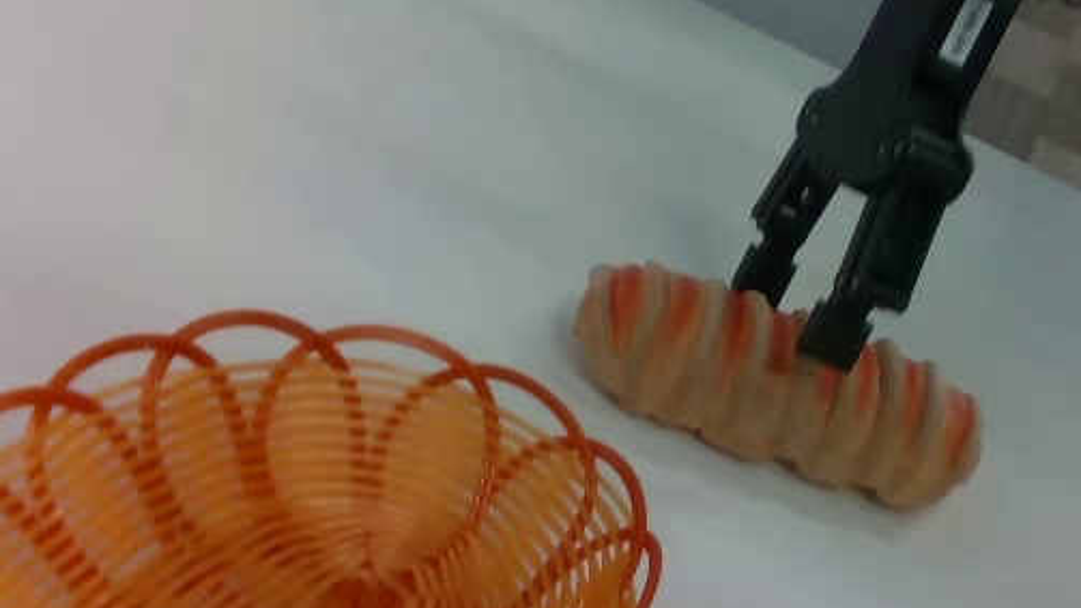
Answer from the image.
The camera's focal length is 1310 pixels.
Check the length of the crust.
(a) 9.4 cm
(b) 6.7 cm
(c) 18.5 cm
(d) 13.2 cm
d
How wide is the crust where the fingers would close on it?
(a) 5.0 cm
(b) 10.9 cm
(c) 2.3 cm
a
